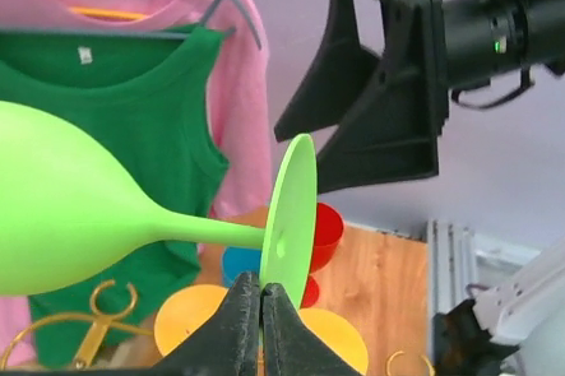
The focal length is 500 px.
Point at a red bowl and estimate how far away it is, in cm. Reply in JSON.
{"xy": [329, 226], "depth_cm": 70.5}
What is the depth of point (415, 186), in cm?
90.2
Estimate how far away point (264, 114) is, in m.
0.626
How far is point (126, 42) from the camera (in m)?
0.534
